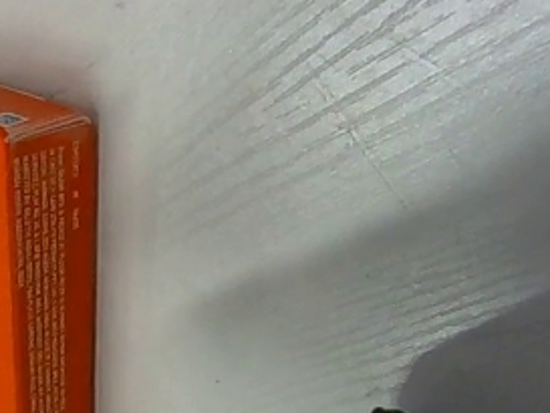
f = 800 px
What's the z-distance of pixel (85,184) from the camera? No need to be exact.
17 centimeters
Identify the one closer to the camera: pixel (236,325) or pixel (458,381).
Pixel (458,381)
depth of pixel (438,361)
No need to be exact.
15 centimeters
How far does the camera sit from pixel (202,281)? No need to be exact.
17 centimeters
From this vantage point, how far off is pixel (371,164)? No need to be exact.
14 centimeters
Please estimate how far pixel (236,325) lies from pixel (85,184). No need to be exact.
5 centimeters
